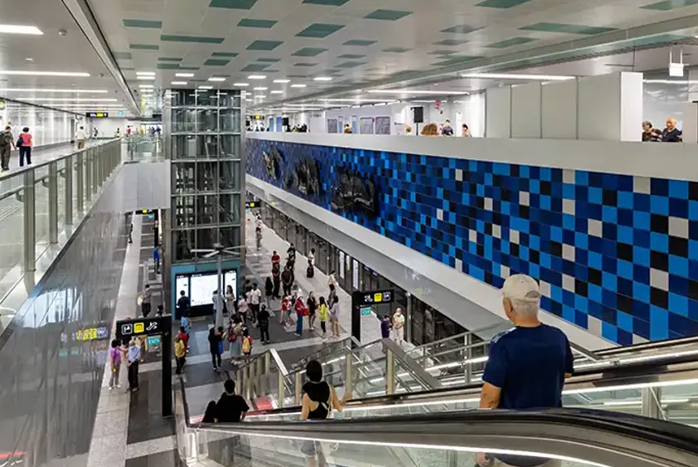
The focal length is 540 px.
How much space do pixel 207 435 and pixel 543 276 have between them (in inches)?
250

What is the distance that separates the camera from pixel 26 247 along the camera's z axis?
4.89 m

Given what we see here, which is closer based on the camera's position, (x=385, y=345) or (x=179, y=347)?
(x=385, y=345)

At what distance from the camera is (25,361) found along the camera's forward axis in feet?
14.6

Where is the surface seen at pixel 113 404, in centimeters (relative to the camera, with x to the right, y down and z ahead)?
(-552, 399, 1246)

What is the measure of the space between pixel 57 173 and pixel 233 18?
12.5ft

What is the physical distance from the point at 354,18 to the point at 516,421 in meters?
8.01

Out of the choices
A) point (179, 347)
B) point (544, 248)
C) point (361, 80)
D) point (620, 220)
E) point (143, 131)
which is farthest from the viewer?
point (143, 131)

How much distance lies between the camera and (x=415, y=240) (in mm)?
14247

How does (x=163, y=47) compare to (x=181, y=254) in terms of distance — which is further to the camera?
(x=181, y=254)

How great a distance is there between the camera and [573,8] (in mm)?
8183

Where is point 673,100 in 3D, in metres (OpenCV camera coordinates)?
(9.73, -4.05, 17.01)

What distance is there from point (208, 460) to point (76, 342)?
3060 millimetres

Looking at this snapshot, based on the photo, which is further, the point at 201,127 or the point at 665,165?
the point at 201,127

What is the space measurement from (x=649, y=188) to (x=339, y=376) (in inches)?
207

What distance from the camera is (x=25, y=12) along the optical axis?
6.25 m

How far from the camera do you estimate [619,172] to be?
8.41 meters

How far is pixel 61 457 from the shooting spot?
22.6 ft

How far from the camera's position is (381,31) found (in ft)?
31.7

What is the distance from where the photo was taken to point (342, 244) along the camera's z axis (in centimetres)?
1944

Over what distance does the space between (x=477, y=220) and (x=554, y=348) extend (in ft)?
30.4

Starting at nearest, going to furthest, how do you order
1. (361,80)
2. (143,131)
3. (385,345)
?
(385,345), (361,80), (143,131)

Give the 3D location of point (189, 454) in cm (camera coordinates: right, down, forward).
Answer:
(-249, 341, 839)
